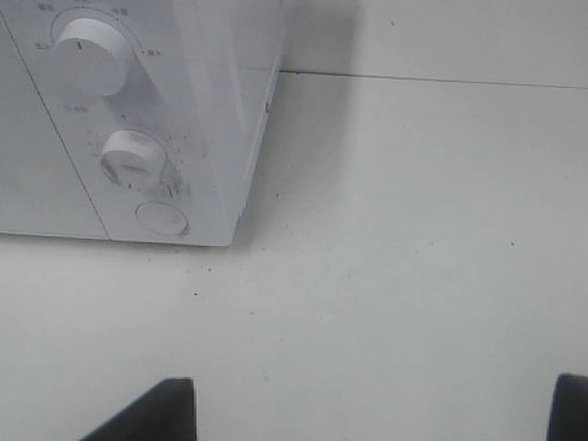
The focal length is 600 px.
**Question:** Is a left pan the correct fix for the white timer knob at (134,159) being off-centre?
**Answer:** yes

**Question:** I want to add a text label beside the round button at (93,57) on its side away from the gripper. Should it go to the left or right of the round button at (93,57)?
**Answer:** left

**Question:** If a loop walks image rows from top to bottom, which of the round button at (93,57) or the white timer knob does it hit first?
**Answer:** the round button

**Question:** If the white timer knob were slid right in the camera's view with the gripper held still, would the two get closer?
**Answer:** yes

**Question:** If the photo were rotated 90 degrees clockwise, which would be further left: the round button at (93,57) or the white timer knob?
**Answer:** the white timer knob

